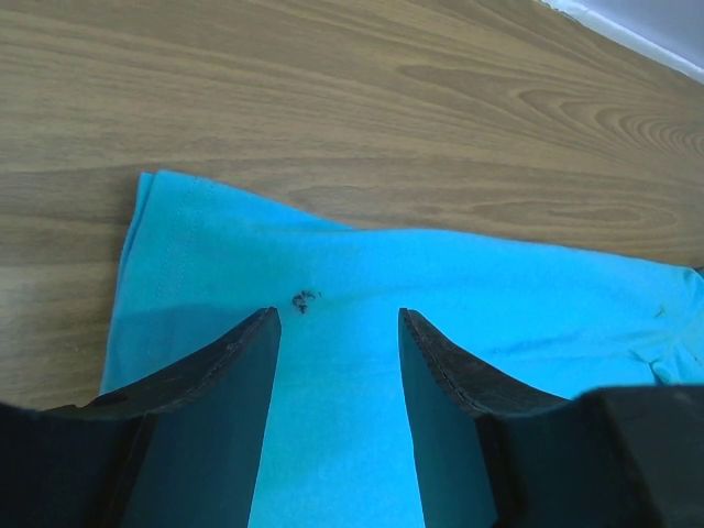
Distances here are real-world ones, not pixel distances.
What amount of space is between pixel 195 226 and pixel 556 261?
0.222m

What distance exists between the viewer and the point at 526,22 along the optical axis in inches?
10.90

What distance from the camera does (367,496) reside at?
207mm

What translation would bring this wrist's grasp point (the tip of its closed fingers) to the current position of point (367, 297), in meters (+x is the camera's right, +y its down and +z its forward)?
(0.012, -0.003, 0.052)

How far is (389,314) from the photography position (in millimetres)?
211

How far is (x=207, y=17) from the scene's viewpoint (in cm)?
16.8

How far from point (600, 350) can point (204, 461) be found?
1.037 ft

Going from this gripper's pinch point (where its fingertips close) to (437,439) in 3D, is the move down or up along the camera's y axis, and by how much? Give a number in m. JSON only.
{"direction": "down", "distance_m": 0.018}

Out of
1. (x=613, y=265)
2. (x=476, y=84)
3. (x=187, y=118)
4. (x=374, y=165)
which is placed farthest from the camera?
(x=613, y=265)

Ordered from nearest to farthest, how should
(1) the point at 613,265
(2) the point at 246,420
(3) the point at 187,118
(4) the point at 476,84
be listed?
(2) the point at 246,420
(3) the point at 187,118
(4) the point at 476,84
(1) the point at 613,265

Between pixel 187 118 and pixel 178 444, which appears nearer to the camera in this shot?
pixel 178 444

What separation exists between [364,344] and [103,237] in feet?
0.384

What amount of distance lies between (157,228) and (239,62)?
77 mm

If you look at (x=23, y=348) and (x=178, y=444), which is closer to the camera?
(x=178, y=444)

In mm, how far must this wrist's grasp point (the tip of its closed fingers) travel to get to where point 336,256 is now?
44

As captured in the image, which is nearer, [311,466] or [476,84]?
[311,466]

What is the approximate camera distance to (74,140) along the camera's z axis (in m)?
0.144

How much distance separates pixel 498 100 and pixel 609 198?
14.0cm

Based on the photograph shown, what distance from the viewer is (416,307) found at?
0.221m

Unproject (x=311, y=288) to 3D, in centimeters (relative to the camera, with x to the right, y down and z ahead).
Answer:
(-1.9, 0.8, 18.5)

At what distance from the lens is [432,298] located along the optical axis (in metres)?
0.226

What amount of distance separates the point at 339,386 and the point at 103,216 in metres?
0.119

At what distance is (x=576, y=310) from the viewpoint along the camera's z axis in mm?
293

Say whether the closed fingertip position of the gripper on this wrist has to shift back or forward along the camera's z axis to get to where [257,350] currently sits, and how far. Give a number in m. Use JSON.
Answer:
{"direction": "back", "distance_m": 0.028}

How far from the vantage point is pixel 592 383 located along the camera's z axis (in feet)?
1.019

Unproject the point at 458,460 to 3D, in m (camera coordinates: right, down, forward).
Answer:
(0.017, 0.031, 0.070)

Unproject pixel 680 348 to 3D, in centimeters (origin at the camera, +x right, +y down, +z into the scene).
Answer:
(28.5, 6.8, 37.3)
